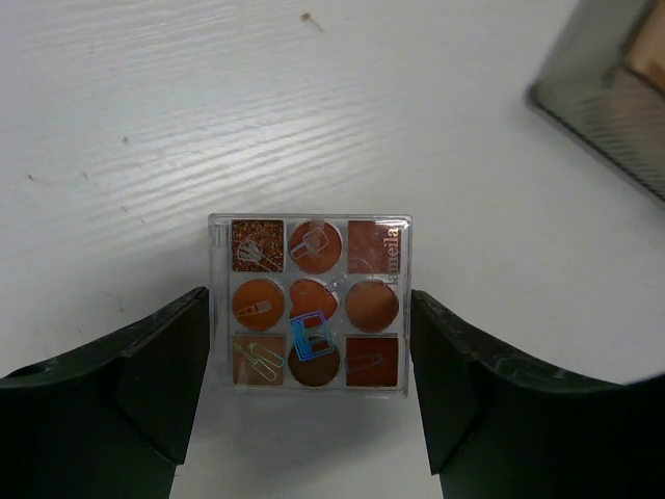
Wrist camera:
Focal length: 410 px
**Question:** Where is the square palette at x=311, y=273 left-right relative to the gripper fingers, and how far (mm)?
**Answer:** Right by 1 millimeter

